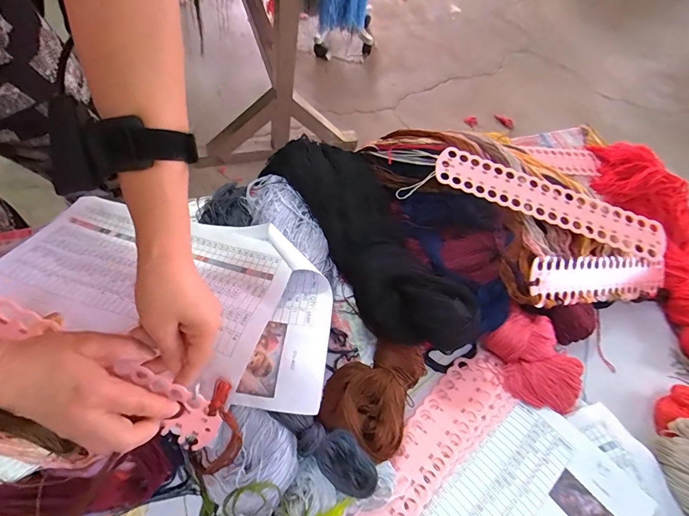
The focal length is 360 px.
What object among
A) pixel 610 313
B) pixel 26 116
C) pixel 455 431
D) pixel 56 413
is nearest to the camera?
pixel 56 413

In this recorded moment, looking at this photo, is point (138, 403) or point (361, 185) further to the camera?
point (361, 185)

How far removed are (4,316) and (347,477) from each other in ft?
1.036

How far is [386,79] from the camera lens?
62.44 inches

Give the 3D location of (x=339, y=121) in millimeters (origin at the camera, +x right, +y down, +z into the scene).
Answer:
(-20, -536, 1408)

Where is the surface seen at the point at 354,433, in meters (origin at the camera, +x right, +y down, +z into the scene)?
(0.010, 0.170, 0.349)

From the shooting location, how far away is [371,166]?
50.9 cm

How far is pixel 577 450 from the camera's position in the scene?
1.247ft

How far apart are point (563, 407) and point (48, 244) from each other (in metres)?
0.597

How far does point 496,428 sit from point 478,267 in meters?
0.180

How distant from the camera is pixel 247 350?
0.330m

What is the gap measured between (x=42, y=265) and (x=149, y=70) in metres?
0.270

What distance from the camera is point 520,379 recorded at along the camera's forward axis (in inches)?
16.08

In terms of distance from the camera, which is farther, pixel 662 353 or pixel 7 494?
pixel 662 353

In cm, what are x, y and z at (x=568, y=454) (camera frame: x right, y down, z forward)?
(23.4, 20.6, 37.6)

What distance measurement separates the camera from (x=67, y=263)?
1.261 feet

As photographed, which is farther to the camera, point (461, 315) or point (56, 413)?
point (461, 315)

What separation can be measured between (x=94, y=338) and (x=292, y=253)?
187 mm

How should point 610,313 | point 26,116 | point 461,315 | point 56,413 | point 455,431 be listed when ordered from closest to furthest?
point 56,413 → point 461,315 → point 455,431 → point 26,116 → point 610,313

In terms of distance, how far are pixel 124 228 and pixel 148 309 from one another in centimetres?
20.0

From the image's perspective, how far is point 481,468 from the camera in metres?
0.364

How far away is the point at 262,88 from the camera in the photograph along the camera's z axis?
1497mm

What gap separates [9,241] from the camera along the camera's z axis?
1.342 feet
